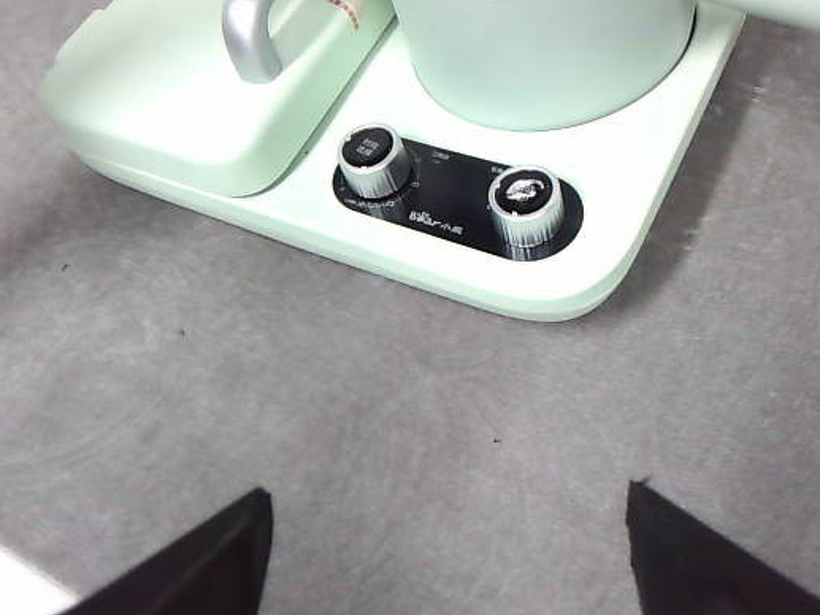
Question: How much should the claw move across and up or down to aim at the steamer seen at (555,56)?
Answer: right by 1.9 inches, then up by 2.9 inches

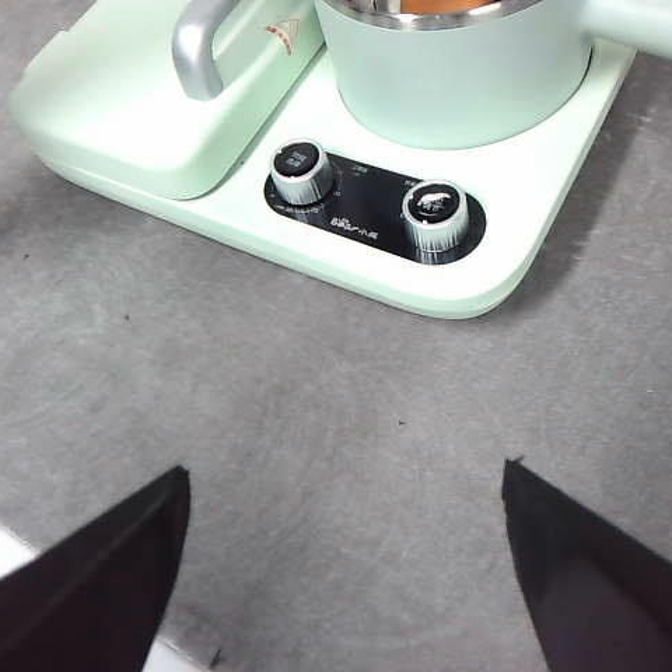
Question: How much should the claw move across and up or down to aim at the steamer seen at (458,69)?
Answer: right by 2.2 inches, then up by 3.2 inches

